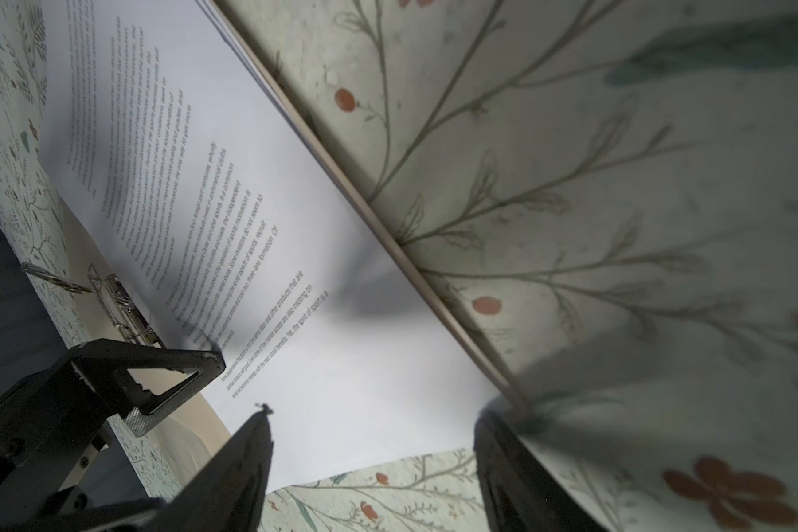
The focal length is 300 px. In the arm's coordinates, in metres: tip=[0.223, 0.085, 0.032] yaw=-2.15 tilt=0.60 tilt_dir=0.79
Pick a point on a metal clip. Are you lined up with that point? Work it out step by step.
Metal clip: pixel (116, 295)
Going straight down, the gripper lands at: (405, 385)
Gap right in the image ≈ -0.284 m
Gap up in the image ≈ -0.041 m, ignoring height (the point only appears above the landing spot because of the viewpoint)
Image right, in the arm's axes = (cos(yaw), sin(yaw)) = (cos(-2.15), sin(-2.15)) = (-0.547, -0.837)
Image up, in the arm's axes = (-sin(yaw), cos(yaw)) = (0.837, -0.547)
Move = gap right * image right + gap up * image up = -0.284 * (-0.547, -0.837) + (-0.041) * (0.837, -0.547) = (0.121, 0.260) m
New position = tip + move = (0.223, 0.085) + (0.121, 0.260) = (0.344, 0.345) m
Distance to move = sqrt(0.121^2 + 0.260^2) = 0.287 m
Lined up (within 0.02 m)? 0.287 >= 0.02, so no
